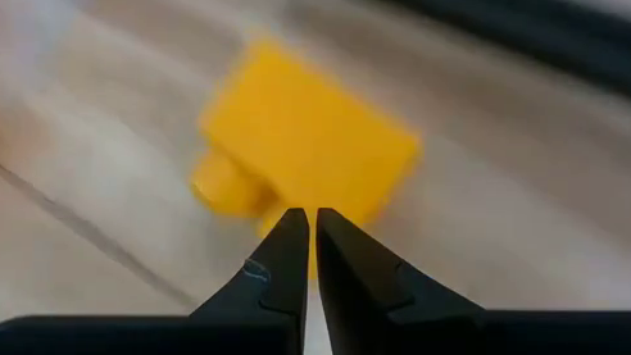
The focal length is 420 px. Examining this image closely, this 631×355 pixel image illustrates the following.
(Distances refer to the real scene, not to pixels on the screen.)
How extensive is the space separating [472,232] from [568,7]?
0.244ft

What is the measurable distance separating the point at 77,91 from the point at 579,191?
18.6 centimetres

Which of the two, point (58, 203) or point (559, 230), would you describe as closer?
point (559, 230)

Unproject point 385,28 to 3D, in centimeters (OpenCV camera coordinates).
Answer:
(2.4, -5.1, 14.3)

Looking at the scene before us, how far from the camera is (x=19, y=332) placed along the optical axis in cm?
3.3

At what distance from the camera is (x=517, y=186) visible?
137mm

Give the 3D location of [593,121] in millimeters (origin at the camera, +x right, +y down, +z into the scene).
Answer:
(84, -17, 133)

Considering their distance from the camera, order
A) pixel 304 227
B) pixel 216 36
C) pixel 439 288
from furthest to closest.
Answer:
pixel 216 36 > pixel 304 227 > pixel 439 288

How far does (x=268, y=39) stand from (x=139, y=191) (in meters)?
0.078

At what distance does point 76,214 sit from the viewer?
0.543ft

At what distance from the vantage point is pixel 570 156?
5.28 inches

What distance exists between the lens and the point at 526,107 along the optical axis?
5.35 inches

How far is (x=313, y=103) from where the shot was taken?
120 mm

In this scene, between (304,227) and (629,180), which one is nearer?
(304,227)

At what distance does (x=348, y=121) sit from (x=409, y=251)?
0.170 ft

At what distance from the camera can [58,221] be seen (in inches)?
6.58

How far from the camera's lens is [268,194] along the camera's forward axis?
5.06 inches

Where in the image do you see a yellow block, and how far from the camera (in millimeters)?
(307,141), 118 millimeters
